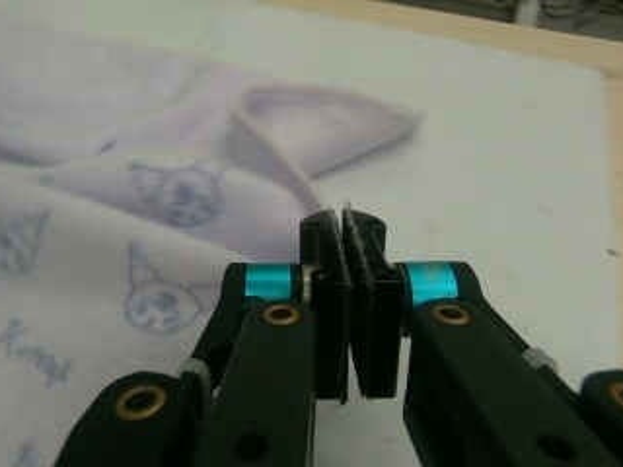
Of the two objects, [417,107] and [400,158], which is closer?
[400,158]

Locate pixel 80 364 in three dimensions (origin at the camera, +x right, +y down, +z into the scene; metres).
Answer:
(-0.055, 0.031, 0.098)

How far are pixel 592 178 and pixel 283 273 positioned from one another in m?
0.15

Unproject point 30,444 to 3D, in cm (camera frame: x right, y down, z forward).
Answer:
(-7.3, 5.5, 10.7)

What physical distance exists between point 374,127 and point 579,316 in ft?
0.34

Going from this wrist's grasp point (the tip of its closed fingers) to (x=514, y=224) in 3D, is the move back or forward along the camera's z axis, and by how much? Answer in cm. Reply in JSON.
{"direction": "forward", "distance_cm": 4.5}

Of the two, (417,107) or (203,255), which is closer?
(203,255)

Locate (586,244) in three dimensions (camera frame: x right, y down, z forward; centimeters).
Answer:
(9.8, 0.4, 15.4)

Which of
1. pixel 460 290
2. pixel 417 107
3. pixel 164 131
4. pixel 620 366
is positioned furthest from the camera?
pixel 417 107

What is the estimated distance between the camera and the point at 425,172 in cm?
17.4

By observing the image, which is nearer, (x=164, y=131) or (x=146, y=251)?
(x=146, y=251)

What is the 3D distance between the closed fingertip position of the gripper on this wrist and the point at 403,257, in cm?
4.5

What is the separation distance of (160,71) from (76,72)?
44mm

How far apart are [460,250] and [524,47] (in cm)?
17.6

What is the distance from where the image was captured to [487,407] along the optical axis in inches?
2.06

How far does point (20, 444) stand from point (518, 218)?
17.3cm

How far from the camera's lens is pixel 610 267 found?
0.485 ft

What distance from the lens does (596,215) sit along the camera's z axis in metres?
0.16

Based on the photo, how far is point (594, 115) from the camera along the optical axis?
7.83 inches

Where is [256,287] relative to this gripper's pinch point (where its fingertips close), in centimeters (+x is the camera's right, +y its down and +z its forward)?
(-1.5, 0.4, -3.3)

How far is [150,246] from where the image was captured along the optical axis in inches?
4.06

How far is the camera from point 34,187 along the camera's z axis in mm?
115

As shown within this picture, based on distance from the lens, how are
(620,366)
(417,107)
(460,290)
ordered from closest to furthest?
(460,290)
(620,366)
(417,107)

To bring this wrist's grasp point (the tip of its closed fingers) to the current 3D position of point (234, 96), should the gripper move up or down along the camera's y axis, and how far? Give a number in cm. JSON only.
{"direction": "up", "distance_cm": 7.1}

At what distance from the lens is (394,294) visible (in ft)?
0.24

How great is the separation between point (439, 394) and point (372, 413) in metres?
0.06

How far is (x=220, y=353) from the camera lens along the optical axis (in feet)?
0.23
